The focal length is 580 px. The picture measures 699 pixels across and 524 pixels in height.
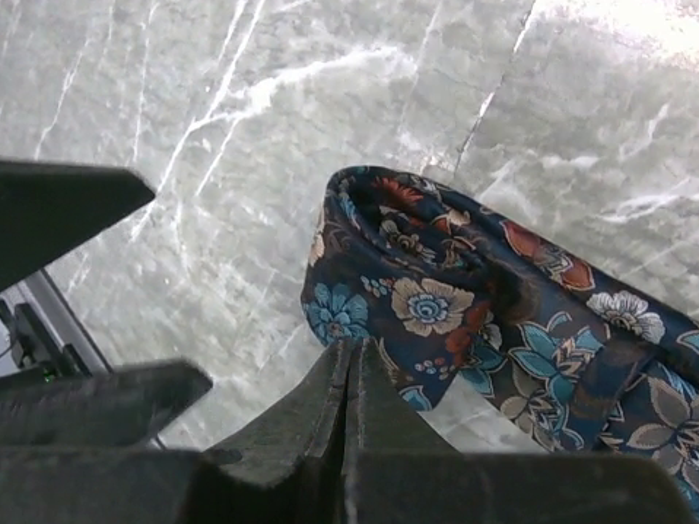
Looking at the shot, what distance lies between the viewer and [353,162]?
0.249 metres

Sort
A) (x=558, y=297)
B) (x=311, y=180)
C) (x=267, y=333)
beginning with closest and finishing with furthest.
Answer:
(x=558, y=297) → (x=311, y=180) → (x=267, y=333)

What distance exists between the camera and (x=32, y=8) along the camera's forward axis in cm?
45.2

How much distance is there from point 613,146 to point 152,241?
0.290 meters

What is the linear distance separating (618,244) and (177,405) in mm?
138

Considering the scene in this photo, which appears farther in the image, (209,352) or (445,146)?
(209,352)

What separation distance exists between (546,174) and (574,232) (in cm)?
2.2

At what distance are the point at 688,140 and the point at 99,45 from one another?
0.363 meters

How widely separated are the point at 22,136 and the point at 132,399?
0.459 meters

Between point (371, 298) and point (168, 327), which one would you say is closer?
point (371, 298)

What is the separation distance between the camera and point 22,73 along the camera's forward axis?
1.584 ft

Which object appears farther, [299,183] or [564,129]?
[299,183]

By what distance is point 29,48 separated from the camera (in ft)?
1.528

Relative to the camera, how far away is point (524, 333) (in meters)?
0.190

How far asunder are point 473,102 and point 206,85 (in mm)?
166

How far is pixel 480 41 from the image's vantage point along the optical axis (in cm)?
20.1

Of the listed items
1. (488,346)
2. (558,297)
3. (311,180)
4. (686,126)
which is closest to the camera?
(686,126)

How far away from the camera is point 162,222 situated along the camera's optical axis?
36.3cm

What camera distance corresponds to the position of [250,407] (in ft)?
1.074

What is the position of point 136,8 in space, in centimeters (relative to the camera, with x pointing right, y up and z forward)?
(-12.7, 15.2, 35.1)

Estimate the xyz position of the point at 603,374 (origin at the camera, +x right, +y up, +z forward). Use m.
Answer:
(0.076, -0.034, 0.167)

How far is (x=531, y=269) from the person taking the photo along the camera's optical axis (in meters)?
0.190

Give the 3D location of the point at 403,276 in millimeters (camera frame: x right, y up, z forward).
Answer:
(17, -5, 175)
